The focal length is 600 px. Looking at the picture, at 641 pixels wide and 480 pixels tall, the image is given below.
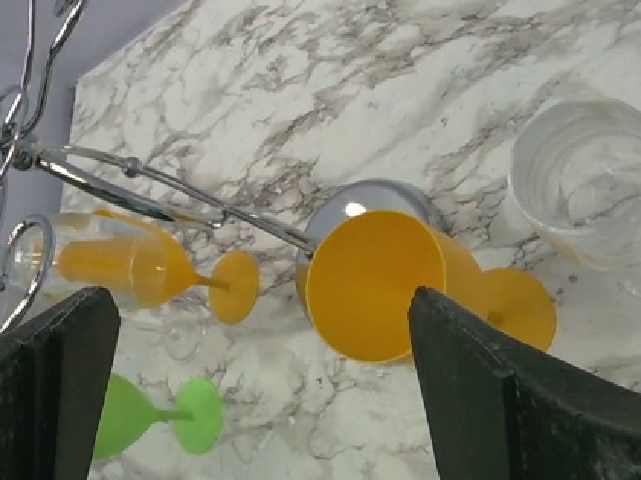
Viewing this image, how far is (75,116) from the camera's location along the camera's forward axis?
93.6 cm

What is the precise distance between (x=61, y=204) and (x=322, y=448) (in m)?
0.605

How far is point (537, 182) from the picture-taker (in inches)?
10.12

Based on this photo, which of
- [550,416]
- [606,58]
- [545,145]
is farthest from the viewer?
[606,58]

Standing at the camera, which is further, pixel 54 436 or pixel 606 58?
pixel 606 58

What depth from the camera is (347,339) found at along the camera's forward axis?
0.325 m

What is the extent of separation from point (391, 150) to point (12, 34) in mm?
662

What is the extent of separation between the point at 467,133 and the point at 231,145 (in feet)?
0.939

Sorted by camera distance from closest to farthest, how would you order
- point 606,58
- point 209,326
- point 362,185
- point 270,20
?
point 606,58 < point 362,185 < point 209,326 < point 270,20

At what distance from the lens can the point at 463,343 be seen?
0.106 metres

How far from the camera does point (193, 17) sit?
0.779m

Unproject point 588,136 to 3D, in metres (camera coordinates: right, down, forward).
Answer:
(0.108, -0.042, 0.247)

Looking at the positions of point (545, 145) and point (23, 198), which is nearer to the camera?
point (545, 145)

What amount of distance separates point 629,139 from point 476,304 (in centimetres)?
11.7

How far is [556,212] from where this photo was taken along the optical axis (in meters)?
0.251

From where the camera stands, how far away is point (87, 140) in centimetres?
89.0

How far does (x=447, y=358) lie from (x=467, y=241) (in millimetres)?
359

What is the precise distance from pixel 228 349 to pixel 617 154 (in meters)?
0.442

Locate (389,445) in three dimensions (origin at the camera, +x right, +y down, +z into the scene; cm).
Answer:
(5.3, 15.8, 46.8)

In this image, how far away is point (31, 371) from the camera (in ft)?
0.322

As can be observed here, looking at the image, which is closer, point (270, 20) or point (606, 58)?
point (606, 58)

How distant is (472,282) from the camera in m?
0.314

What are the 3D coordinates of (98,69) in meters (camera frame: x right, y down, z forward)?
(-0.353, -0.271, 0.920)
